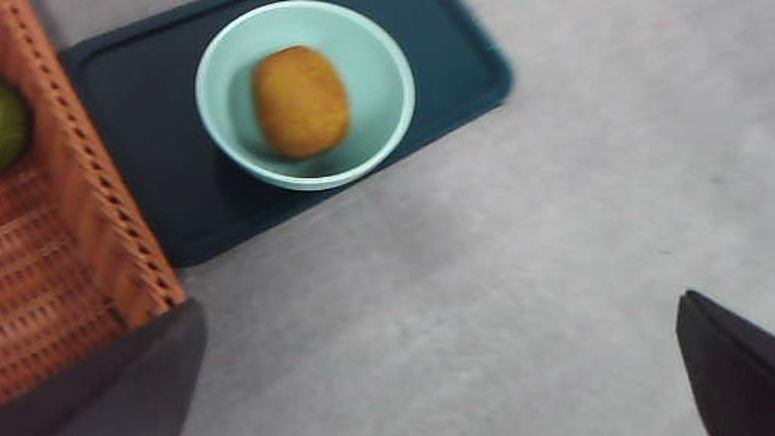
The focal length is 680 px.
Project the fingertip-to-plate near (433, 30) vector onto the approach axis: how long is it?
39.1 centimeters

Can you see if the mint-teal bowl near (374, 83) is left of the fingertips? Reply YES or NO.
YES

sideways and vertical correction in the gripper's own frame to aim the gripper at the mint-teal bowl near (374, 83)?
left: 4.6 centimeters, then down: 4.1 centimeters

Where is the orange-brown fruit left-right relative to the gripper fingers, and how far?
left: 8.6 centimeters

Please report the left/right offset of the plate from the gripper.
left: 0.9 centimeters

